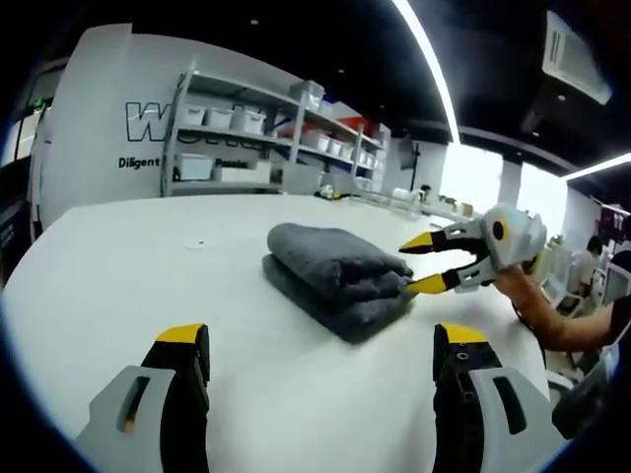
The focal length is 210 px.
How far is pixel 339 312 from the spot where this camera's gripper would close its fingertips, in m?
0.085

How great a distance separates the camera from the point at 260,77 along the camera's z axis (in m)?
2.305

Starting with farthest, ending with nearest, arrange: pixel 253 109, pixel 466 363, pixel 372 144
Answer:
1. pixel 372 144
2. pixel 253 109
3. pixel 466 363

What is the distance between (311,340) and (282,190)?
7.196 ft

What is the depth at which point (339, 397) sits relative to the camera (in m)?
0.123

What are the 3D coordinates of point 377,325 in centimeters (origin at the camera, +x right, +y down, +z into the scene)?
(6.6, 10.3, 21.8)

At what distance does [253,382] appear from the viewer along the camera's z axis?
0.124 m

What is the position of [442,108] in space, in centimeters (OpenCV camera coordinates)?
(270.5, -280.7, 340.1)

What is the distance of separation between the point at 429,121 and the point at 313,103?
12.091 ft

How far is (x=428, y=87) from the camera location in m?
2.702

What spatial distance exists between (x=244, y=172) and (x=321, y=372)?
2485 mm

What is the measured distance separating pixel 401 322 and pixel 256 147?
3018mm

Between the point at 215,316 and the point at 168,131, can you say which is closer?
the point at 215,316

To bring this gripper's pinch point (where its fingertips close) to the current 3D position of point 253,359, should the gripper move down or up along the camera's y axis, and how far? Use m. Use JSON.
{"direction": "down", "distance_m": 0.053}

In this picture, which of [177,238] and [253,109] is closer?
[177,238]

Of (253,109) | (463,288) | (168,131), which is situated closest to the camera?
(463,288)

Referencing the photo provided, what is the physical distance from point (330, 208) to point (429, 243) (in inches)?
30.56

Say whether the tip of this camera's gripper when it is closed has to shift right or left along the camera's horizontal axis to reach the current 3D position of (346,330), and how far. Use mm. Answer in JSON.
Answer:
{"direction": "right", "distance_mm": 29}

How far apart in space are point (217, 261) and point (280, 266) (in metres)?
0.110

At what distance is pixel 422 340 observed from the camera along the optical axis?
19.4cm

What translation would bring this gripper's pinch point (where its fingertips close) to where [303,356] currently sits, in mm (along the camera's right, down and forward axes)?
(-12, 55, 38)

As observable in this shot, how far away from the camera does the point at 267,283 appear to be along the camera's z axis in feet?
0.885

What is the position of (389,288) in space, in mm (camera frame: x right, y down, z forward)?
(83, 62, 232)

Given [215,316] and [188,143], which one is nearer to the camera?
[215,316]

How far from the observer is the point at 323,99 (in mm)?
3387

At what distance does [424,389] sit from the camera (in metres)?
0.128

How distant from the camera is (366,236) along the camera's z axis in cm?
57.8
